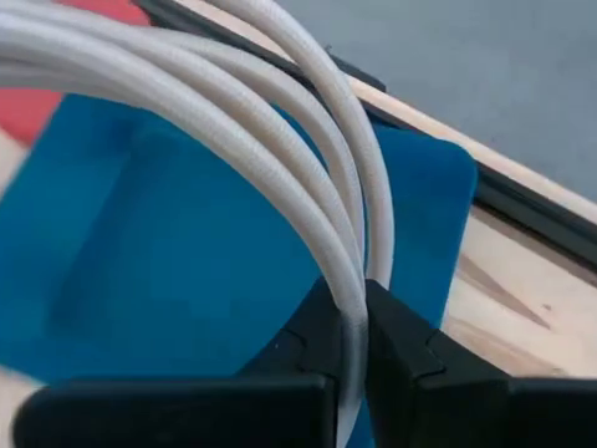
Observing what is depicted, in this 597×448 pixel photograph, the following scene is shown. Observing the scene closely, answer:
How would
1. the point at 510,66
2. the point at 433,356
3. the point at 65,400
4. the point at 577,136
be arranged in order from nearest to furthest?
1. the point at 65,400
2. the point at 433,356
3. the point at 577,136
4. the point at 510,66

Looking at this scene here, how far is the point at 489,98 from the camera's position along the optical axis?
4.253 feet

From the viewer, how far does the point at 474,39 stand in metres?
1.384

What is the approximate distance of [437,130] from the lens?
0.284 m

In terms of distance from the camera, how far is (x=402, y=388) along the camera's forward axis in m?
0.062

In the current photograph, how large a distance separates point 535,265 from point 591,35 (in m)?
1.527

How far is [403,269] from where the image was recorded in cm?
25.8

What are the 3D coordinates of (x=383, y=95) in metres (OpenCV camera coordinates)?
(0.064, -0.096, 0.300)

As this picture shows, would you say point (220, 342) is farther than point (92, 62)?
Yes

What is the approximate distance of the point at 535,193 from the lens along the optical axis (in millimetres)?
252

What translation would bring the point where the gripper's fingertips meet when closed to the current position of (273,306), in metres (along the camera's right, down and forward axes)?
(-0.030, 0.034, 0.152)

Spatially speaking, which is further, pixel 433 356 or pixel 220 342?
pixel 220 342

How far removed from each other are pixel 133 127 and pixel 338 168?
259 mm

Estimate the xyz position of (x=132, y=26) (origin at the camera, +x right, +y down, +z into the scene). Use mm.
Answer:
(-30, -36, 74)

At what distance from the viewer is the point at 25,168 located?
245 millimetres

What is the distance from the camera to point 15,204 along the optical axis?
0.246m

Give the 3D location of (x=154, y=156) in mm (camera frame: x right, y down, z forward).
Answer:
(-109, -52, 311)

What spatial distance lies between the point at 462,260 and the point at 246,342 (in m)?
0.148

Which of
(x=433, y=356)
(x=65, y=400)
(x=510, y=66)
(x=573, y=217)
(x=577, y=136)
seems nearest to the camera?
(x=65, y=400)

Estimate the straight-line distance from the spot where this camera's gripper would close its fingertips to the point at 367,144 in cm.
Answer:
4.0

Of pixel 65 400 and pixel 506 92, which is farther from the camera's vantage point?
pixel 506 92

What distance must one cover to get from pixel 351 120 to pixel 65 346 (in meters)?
0.264

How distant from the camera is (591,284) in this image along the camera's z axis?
243mm

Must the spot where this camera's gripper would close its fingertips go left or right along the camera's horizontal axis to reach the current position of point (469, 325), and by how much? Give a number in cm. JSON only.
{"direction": "right", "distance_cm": 9.2}

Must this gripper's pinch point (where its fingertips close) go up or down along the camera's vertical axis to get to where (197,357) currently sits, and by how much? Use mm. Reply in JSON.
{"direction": "down", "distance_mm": 66}

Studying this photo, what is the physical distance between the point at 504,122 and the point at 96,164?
1.289 meters

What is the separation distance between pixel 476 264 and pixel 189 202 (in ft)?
0.663
